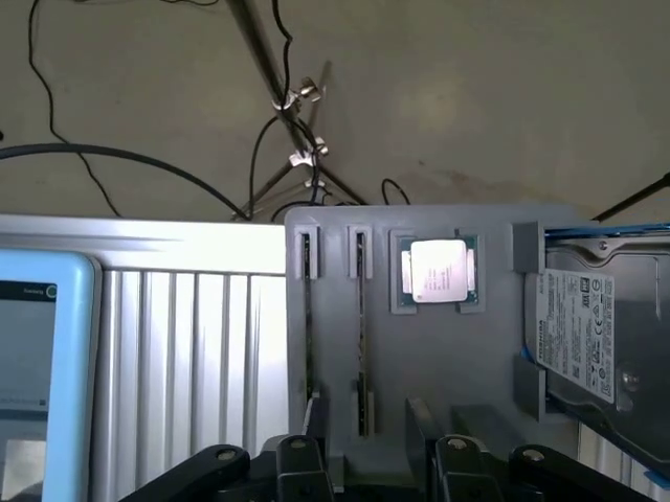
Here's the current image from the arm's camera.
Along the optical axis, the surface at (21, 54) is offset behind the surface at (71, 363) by 89.3 cm.
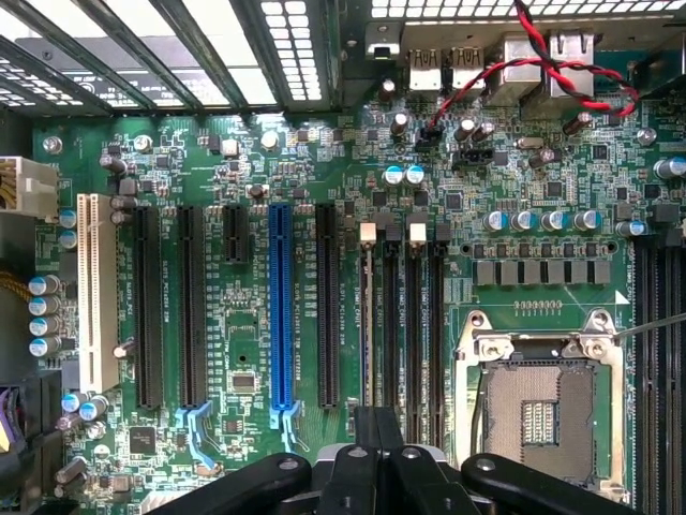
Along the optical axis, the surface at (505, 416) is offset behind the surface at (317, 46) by 5.6 cm.
